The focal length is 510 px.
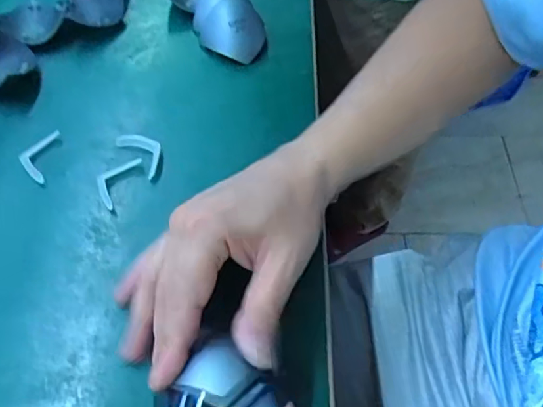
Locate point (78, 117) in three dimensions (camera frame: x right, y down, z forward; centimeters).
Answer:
(-15.9, -7.1, 42.4)

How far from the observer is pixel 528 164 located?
1.224 m

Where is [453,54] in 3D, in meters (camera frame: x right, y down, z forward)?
(0.130, -0.106, 0.367)

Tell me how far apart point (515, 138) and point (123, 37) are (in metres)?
1.044

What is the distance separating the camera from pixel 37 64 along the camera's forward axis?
1.490ft

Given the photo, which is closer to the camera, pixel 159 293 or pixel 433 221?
pixel 159 293

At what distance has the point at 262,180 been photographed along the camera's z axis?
1.014 ft

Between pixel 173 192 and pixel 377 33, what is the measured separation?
331 mm

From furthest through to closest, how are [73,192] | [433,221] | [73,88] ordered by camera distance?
[433,221] > [73,88] > [73,192]

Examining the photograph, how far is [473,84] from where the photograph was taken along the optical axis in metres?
0.366

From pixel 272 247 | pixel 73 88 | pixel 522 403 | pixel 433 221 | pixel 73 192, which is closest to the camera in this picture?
pixel 272 247

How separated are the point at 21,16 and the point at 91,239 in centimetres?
25.9

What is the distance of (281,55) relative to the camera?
0.466 meters

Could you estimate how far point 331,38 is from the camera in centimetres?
61.7

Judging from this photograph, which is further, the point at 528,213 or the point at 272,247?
the point at 528,213

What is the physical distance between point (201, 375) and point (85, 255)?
146 mm

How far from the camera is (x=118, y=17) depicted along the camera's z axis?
0.504 m

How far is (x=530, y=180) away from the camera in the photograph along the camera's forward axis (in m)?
1.218

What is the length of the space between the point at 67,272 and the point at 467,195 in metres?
1.070

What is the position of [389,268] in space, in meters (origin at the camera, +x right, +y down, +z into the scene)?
(0.118, 0.066, 0.517)

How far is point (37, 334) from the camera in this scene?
32.7cm

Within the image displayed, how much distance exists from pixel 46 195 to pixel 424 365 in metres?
0.336

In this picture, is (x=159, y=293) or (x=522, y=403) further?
(x=522, y=403)
